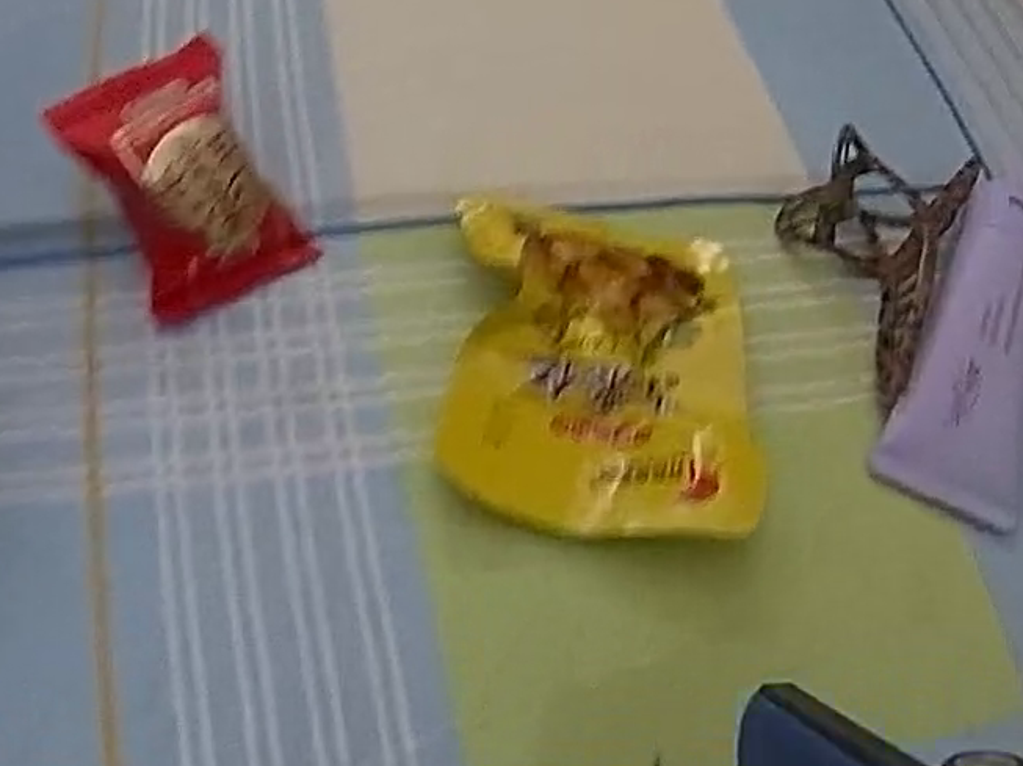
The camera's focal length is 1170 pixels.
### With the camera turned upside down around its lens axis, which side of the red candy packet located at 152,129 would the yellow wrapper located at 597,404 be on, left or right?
left

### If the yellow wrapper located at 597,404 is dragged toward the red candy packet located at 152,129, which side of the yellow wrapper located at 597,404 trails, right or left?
right

